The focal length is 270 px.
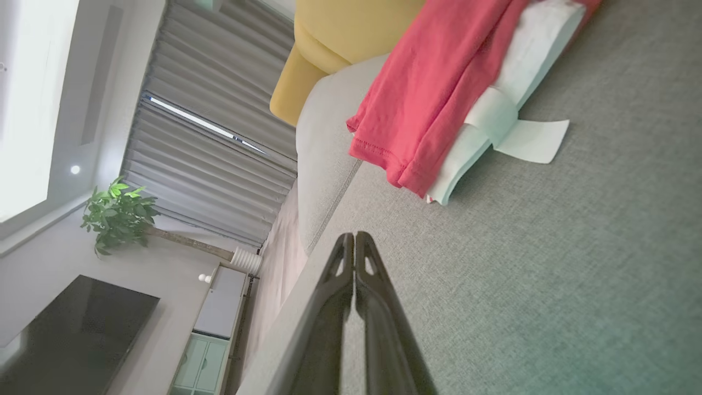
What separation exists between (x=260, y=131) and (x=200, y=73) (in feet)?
3.012

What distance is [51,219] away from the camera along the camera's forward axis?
8.980ft

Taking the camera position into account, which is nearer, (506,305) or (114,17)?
(506,305)

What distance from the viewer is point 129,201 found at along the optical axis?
2971 millimetres

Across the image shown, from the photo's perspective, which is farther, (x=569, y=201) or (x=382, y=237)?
(x=382, y=237)

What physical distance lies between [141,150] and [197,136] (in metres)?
0.745

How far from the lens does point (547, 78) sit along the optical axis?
16.0 cm

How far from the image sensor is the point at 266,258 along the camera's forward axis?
3.349 m

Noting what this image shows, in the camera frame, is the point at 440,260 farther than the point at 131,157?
No

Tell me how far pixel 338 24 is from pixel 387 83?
819mm

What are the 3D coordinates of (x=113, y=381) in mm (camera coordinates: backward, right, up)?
(-1870, -1728, -1176)

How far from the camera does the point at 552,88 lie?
0.155 metres

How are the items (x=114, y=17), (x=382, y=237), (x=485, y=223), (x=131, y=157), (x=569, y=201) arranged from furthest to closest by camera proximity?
(x=131, y=157) → (x=114, y=17) → (x=382, y=237) → (x=485, y=223) → (x=569, y=201)

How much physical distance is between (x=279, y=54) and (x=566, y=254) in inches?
148.31

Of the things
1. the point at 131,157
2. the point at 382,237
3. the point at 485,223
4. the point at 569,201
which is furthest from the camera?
the point at 131,157

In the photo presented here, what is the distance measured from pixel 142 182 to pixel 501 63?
4471mm

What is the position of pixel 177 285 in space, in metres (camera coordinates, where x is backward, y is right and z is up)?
(-2.918, -1.899, -0.726)

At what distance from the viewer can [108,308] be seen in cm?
227.4

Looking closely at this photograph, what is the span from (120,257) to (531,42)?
3766 mm

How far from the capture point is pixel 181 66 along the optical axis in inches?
120.98

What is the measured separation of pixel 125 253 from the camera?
9.584ft

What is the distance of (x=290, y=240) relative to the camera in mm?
2511

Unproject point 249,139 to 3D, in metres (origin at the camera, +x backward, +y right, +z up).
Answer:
(-3.544, -1.334, 1.047)
